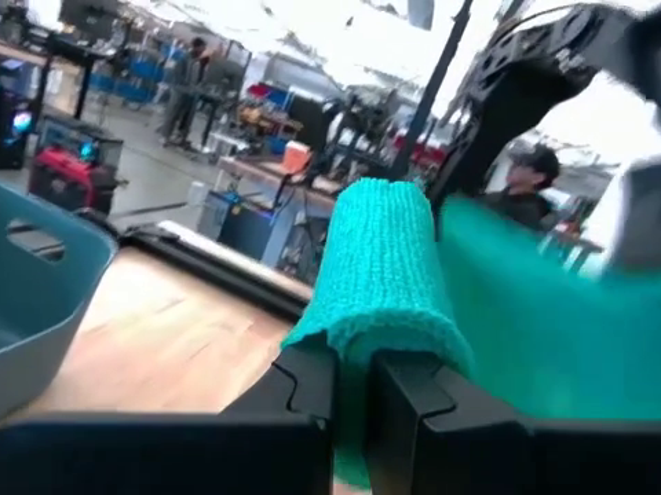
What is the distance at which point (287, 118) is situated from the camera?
4.91 meters

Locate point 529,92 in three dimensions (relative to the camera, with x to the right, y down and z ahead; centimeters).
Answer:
(20.0, -15.6, 46.6)

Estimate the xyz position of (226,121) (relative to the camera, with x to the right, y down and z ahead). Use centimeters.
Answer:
(-118.2, -142.6, 498.2)

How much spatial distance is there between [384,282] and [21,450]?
0.07 metres

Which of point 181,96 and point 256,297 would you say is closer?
point 256,297

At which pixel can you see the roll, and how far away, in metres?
(365, 348), 0.082 metres

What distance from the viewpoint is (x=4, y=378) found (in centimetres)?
25.9

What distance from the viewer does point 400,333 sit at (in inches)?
3.14

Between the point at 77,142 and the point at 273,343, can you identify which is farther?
the point at 77,142

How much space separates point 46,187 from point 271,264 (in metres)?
1.41

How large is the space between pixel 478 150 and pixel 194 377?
1.252 feet

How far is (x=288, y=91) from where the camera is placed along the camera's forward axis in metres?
4.93

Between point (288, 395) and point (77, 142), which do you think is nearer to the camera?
point (288, 395)

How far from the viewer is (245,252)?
237.4 centimetres

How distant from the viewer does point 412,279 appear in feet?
0.30

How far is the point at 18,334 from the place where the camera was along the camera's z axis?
355 mm

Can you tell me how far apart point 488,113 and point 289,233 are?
1.78 meters

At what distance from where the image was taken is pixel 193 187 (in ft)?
13.94
